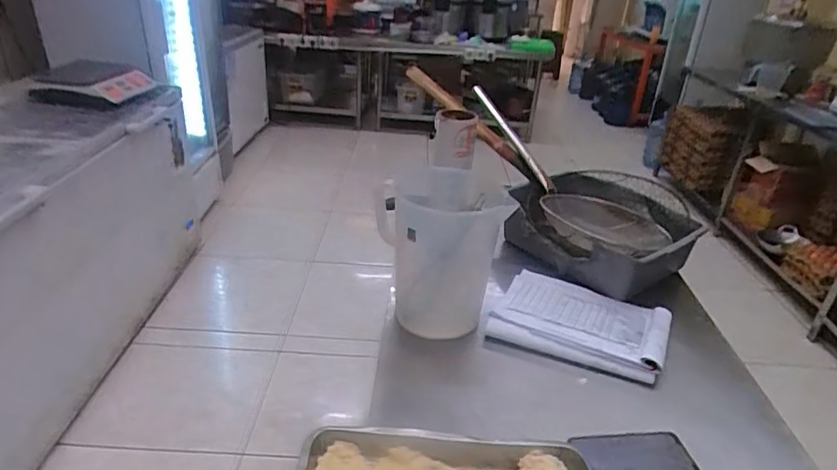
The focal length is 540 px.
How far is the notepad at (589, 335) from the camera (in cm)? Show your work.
Opposite edges: (494, 304), (666, 351)
Real size ≈ 34.7 cm
Size in the image = √((666 − 494)² + (351 − 304)²) = 178 px
Distance = focal length × real size ÷ size in the image = 540 × 34.7 ÷ 178 = 105.3 cm
